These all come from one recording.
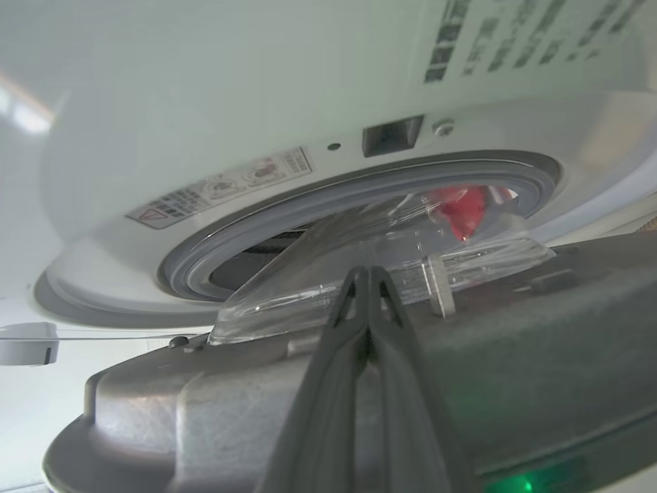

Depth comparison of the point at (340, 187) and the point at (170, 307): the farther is the point at (170, 307).
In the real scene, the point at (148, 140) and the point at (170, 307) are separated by 27.8 centimetres, point to point.
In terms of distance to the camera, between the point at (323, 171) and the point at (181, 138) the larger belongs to the point at (323, 171).
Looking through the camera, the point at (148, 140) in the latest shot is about 7.6 centimetres away.
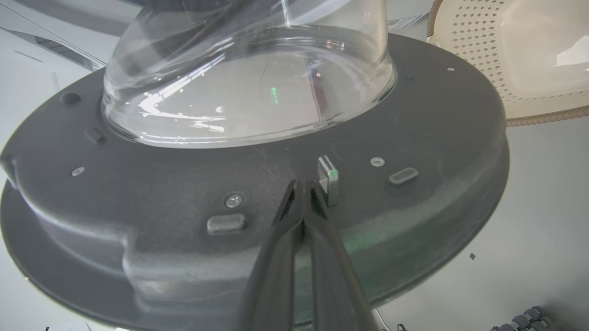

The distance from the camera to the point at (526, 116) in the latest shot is 34.2 centimetres.
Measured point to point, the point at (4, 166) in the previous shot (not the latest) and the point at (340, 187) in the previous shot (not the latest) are 10.7 centimetres apart.
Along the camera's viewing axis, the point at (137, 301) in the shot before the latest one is 27.7 centimetres out.
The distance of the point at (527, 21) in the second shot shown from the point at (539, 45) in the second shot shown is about 4.3 centimetres.
